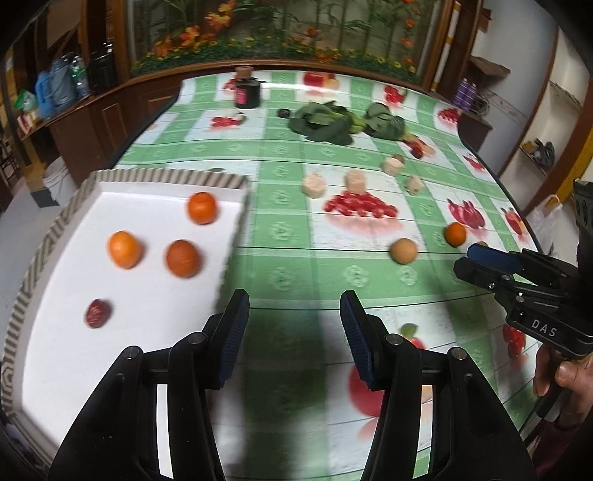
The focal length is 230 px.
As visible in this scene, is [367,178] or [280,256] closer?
[280,256]

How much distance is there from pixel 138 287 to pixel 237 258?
0.098 meters

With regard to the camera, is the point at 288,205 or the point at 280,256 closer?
the point at 280,256

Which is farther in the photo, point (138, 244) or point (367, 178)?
point (367, 178)

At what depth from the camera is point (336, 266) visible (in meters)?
0.208

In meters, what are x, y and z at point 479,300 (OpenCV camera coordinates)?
(0.217, 0.068, 0.196)

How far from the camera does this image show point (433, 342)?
0.166 metres

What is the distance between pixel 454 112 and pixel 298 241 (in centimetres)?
64.3

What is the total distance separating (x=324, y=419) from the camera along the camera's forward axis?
127mm

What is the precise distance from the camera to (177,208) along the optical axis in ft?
0.741

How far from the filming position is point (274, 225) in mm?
230

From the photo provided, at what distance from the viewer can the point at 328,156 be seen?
1.040 feet

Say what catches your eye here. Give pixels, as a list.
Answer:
- white tray (74,364)

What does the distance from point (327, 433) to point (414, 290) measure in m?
0.153

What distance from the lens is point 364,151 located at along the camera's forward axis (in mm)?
340

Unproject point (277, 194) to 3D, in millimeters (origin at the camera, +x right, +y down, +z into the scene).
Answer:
(-18, -55, 258)

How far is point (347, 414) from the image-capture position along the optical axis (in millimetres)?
130

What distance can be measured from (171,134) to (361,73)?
111.6cm
